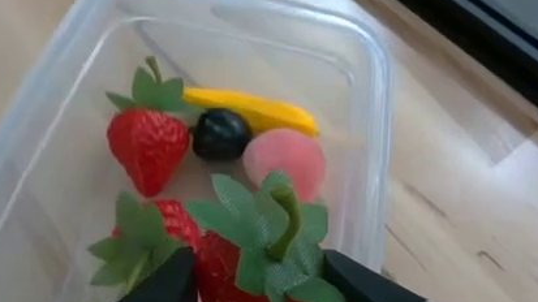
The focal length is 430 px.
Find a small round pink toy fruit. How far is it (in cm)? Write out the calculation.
Location: (284, 150)
Opposite edges: (246, 147), (323, 174)
Apparent size = sqrt((323 - 246)**2 + (174 - 147)**2) = 82 px
Actual size ~ 3.2 cm
Distance from the camera = focal length * actual size / apparent size = 430 * 3.2 / 82 = 16.8 cm
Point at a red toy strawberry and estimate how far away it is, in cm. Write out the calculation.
Location: (147, 136)
Opposite edges: (108, 129), (185, 126)
Apparent size = sqrt((185 - 108)**2 + (129 - 126)**2) = 77 px
Actual size ~ 3.0 cm
Distance from the camera = focal length * actual size / apparent size = 430 * 3.0 / 77 = 16.8 cm
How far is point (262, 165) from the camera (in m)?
0.165
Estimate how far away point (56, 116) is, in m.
0.150
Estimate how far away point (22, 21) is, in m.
0.227
